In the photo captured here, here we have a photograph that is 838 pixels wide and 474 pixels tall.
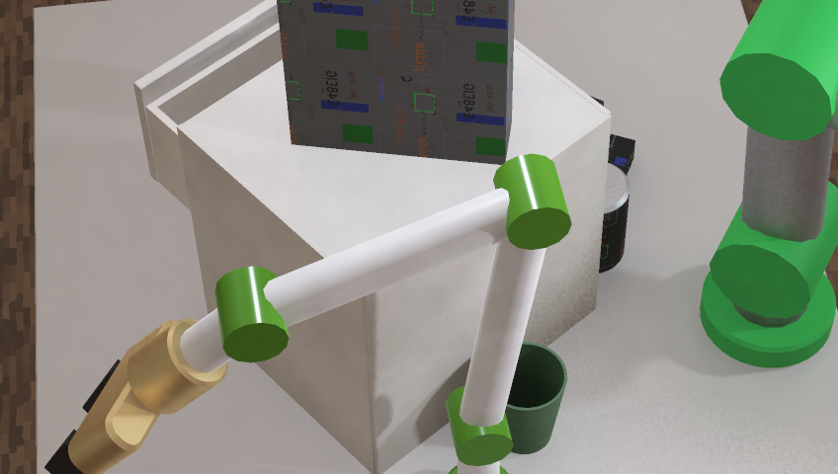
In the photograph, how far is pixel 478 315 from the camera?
1.997 meters

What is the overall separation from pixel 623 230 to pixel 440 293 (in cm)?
33.1

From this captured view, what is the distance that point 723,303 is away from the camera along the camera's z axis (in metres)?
2.139

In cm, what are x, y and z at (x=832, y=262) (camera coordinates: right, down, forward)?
(62.1, 3.8, 308.3)

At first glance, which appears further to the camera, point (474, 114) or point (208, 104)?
point (208, 104)

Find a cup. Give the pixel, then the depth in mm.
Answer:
[535, 390], 2077 mm

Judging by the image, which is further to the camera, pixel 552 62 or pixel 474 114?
pixel 552 62

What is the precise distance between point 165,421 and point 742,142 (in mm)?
727

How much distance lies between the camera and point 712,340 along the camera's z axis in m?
2.143

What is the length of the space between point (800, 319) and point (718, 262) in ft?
0.450

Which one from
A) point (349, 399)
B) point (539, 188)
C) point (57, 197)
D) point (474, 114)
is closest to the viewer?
point (539, 188)

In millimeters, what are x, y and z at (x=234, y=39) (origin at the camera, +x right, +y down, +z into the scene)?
(-183, -197, 2042)

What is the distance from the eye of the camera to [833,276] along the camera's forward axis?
3066 millimetres

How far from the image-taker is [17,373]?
2.983 m

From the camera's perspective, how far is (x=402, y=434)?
203.6cm

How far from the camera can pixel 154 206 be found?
2.280m

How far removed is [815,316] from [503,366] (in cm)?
45.9

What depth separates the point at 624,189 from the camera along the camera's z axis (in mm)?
2141
